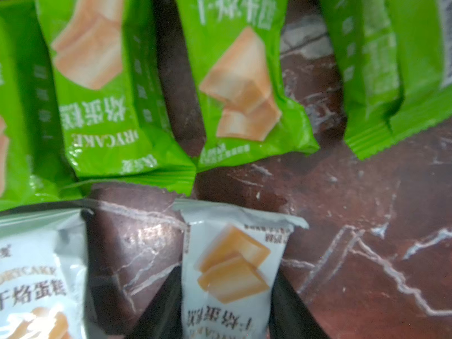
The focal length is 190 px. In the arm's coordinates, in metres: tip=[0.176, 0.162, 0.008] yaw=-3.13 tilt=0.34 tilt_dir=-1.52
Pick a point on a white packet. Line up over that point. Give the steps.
White packet: pixel (235, 239)
Where the gripper would land: (225, 275)
Error right in the image ≈ 0.004 m
Error up in the image ≈ 0.027 m
Image right, in the arm's axes = (cos(yaw), sin(yaw)) = (cos(-3.13), sin(-3.13)) = (-1.000, -0.012)
Image up, in the arm's axes = (-sin(yaw), cos(yaw)) = (0.012, -1.000)
Move = error right * image right + error up * image up = 0.004 * (-1.000, -0.012) + 0.027 * (0.012, -1.000) = (-0.004, -0.027) m
Target = tip + move = (0.176, 0.162) + (-0.004, -0.027) = (0.172, 0.135) m
Distance to move = sqrt((-0.004)^2 + (-0.027)^2) = 0.027 m
Lined up to begin with (within 0.02 m)? 0.027 >= 0.02, so no
